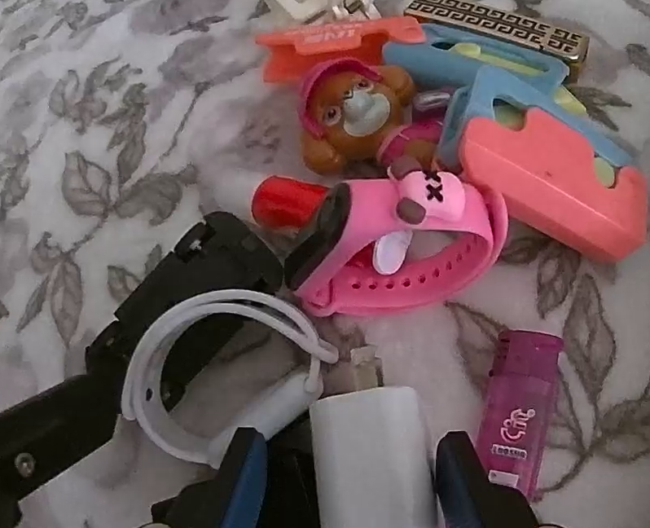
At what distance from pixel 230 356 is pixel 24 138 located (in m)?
0.219

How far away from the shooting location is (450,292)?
0.148 m

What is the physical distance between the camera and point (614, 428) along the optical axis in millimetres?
127

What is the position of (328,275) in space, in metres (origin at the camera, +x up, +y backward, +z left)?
(-0.003, -0.134, -0.001)

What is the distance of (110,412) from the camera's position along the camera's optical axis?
11.9cm

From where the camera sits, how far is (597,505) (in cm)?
11.8

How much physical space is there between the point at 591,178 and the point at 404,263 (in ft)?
0.220

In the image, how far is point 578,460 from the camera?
4.96 inches

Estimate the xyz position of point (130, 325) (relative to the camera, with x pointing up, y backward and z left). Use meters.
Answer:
(-0.019, -0.152, 0.063)

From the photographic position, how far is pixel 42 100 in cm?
28.3

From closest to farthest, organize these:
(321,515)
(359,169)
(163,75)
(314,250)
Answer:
(321,515)
(314,250)
(359,169)
(163,75)

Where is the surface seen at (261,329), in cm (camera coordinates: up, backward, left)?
(-2.2, -17.1, 2.2)

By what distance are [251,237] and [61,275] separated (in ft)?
0.368

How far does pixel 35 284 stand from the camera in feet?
0.696

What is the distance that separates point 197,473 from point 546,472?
11.2 centimetres

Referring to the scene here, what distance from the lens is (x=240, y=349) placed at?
6.67 inches

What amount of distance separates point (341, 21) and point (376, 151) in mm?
81

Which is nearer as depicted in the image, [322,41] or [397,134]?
[397,134]

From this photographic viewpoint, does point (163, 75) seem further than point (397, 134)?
Yes

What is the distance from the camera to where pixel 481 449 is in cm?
12.8

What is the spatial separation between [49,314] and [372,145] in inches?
6.17

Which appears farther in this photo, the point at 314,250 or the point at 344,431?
the point at 314,250

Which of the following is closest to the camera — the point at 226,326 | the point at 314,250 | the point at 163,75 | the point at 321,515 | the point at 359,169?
the point at 321,515
